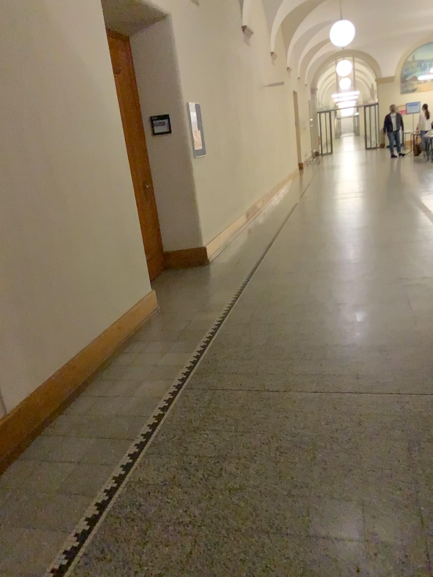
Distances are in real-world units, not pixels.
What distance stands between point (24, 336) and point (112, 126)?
5.93ft

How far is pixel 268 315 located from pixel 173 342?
2.63ft

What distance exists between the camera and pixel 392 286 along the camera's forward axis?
4070 mm

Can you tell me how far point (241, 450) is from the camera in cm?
221

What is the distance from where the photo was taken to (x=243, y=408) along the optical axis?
2561 mm

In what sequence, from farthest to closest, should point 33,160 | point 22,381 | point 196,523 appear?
1. point 33,160
2. point 22,381
3. point 196,523

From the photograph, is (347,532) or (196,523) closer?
(347,532)

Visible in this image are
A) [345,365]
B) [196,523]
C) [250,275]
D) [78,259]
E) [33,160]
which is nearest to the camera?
[196,523]

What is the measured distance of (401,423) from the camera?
223cm

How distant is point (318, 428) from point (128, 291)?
198cm

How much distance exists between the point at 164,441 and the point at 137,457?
0.16 metres

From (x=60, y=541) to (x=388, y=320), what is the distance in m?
2.52

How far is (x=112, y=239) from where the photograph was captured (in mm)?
3555

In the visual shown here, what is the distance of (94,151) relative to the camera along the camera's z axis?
3320 millimetres

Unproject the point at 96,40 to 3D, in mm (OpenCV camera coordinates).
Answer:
(-836, -1705, 3369)

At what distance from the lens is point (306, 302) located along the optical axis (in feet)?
13.1

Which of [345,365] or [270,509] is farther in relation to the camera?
[345,365]

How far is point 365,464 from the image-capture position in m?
2.01

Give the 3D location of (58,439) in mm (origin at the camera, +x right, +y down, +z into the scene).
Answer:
(-812, 815, 2473)

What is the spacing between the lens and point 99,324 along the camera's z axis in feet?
10.8

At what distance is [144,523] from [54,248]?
5.39ft

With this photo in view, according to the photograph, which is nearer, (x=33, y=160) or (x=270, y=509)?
(x=270, y=509)

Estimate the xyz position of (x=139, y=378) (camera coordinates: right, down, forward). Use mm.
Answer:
(-480, 612, 3029)
